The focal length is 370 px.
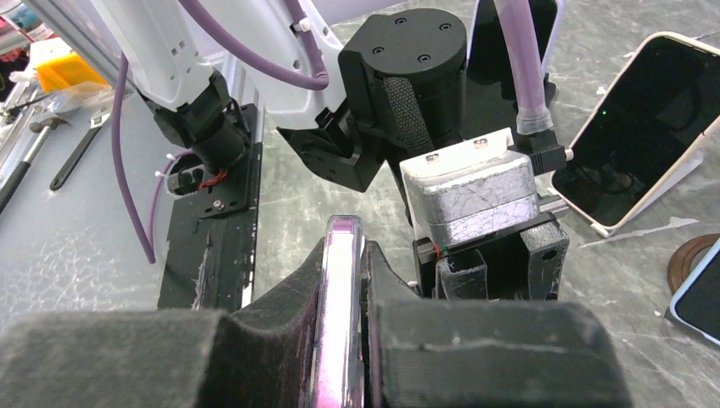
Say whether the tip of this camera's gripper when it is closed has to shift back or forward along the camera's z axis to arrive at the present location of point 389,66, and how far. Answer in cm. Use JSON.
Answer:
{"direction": "forward", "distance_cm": 3.7}

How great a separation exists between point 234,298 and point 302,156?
0.203m

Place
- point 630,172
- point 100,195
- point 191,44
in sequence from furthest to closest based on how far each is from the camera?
point 100,195
point 191,44
point 630,172

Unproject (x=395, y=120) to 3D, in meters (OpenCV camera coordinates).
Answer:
(0.016, -0.047, 0.211)

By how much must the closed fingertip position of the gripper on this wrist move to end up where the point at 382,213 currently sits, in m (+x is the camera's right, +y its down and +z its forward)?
(0.023, -0.006, 0.263)

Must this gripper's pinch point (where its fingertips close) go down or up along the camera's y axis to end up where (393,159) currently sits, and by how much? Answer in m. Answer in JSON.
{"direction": "up", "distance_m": 0.049}

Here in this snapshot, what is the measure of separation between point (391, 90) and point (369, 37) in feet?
0.122

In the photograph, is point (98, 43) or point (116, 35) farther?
point (98, 43)

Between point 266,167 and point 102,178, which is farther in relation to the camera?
point 102,178

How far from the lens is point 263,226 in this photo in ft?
1.463

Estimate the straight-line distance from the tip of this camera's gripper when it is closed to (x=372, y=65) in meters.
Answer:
0.098

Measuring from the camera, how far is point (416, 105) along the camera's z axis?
0.194 metres

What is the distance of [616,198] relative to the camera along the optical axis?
1.016 ft

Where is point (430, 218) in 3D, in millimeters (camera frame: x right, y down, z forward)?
(24, 6, 135)

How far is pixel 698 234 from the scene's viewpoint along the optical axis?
1.041 ft

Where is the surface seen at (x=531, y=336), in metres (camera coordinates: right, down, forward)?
(0.015, 0.012, 0.033)

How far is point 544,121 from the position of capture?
0.136 m

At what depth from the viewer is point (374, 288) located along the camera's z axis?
0.297 feet

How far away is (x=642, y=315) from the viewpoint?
0.969ft

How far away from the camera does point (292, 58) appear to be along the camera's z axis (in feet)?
0.739

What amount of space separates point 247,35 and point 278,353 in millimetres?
216

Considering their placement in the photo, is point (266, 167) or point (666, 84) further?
point (266, 167)

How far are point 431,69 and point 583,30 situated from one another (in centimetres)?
43.4

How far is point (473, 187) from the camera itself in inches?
5.03

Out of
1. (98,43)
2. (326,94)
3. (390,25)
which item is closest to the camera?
(390,25)

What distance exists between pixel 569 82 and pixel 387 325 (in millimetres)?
503

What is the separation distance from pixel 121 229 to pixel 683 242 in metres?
0.642
